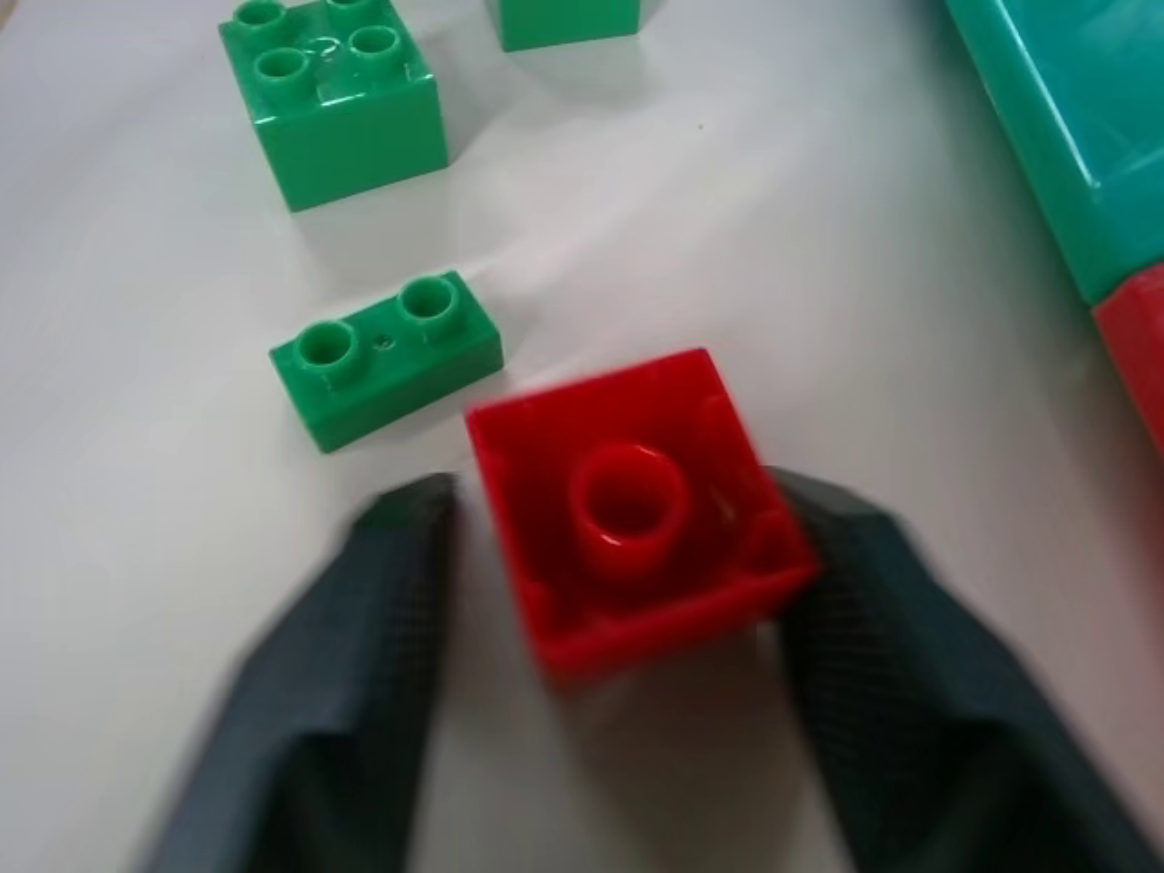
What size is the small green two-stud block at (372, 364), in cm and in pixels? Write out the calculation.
Actual size: about 3.1 cm
Edges: (294, 402), (482, 311)
Size in pixels = sqrt((482 - 294)^2 + (402 - 311)^2) = 209 px
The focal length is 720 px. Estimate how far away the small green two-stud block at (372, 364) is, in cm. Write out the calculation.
Depth = focal length * actual size / size in pixels = 720 * 3.1 / 209 = 10.7 cm
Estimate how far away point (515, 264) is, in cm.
13.0
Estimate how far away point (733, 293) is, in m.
0.12
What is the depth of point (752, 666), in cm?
8.9
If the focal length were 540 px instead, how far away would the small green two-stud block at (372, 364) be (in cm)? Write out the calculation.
Depth = focal length * actual size / size in pixels = 540 * 3.1 / 209 = 8.0 cm
